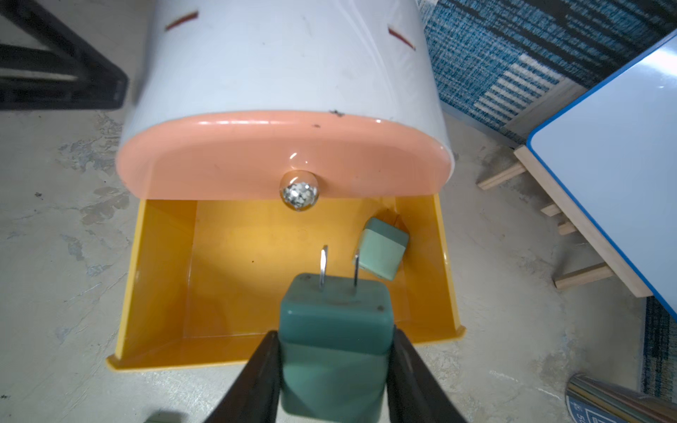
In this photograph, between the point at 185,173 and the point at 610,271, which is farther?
the point at 610,271

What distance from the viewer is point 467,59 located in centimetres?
38.6

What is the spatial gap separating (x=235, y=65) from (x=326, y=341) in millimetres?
110

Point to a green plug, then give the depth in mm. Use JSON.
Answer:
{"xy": [335, 315], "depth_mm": 82}

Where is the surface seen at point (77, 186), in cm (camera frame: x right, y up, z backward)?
(-34.7, 2.9, -32.0)

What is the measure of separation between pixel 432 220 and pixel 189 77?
181mm

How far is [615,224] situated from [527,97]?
212mm

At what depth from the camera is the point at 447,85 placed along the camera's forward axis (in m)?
0.43

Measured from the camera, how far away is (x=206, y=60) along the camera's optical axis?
105mm

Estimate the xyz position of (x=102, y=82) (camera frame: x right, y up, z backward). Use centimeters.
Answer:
(-10.0, 5.1, -10.2)

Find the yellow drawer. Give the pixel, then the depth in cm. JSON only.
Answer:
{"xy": [161, 256], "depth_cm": 18.1}

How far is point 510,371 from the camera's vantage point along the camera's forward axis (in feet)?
1.10

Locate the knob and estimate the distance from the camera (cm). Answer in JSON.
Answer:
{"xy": [298, 194], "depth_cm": 12.8}

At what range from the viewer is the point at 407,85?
0.12 meters

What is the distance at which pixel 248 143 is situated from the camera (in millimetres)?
105

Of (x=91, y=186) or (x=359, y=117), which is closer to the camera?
(x=359, y=117)

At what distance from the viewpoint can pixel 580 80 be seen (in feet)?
1.12

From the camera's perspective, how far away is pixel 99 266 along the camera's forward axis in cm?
30.0

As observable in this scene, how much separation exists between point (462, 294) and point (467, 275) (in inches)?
1.11

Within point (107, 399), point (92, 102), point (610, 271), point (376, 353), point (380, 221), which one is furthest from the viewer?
point (610, 271)
